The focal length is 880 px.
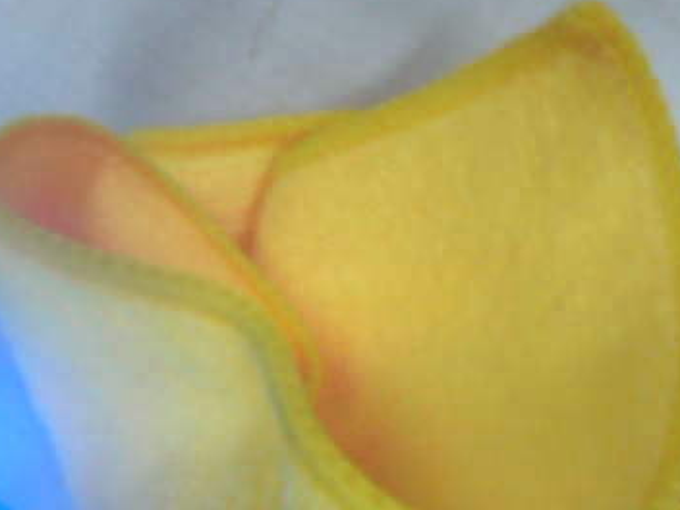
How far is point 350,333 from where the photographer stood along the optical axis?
15.4 centimetres

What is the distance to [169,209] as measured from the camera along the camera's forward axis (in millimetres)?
152

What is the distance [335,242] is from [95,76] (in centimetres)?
6.6

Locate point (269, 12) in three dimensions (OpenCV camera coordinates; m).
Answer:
(-0.014, -0.047, 0.175)

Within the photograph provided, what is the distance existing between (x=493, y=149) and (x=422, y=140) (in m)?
0.013

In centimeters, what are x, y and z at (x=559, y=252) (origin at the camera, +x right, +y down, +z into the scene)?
(3.5, 0.0, 14.1)

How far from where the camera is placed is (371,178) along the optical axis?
0.153 meters

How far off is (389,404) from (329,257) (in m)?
0.028

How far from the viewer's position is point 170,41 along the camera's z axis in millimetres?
178

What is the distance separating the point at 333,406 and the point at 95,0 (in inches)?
3.73

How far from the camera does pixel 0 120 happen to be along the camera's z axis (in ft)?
0.611

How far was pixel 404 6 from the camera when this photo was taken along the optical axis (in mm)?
171

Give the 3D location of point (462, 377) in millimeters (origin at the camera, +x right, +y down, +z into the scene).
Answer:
(20, 20, 144)

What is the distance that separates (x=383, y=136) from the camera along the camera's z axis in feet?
0.503

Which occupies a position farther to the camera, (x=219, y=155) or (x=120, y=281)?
(x=219, y=155)

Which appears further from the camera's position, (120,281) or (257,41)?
(257,41)

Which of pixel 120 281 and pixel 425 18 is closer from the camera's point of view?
pixel 120 281

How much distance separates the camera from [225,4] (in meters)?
0.175

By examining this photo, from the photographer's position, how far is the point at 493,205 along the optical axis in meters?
0.144

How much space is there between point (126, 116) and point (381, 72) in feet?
0.175
